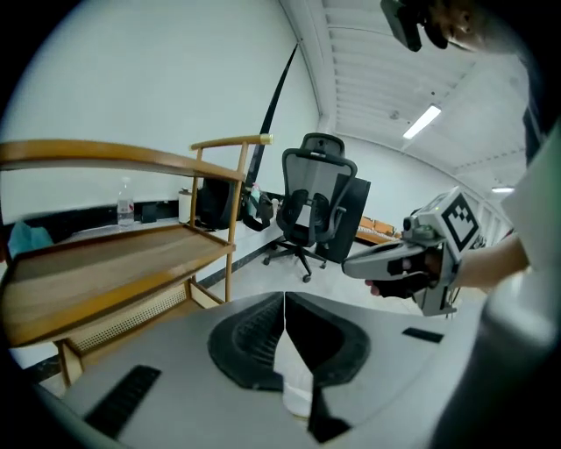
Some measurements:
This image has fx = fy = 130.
how far away is the surface at (314, 140) from the camera in this shot
Measure in inches.

It's roughly 31.3 inches from the lens.

please estimate depth for the black office chair at (316, 197)
Measure in inches.

It's 38.5 inches away.

How far back from the lens is the surface at (173, 264) (inches)?

Somewhere near 10.7 inches.

Is the surface at (274, 135) nearer the camera than the surface at (315, 185), or is it the reverse?

I'd say the surface at (315, 185).

If I'm looking through this camera, how far away is the surface at (312, 267) (inches)?

The depth is 53.6 inches.

Find the depth of the surface at (362, 191). Measure in inches.

Roughly 51.8 inches from the viewpoint.

Estimate the distance between the camera and the surface at (270, 231). Measure in inches.

Close to 54.6 inches.

Estimate the true distance between the black office chair at (316, 197) and the surface at (314, 140). Measure in inches.

It comes to 16.2 inches.

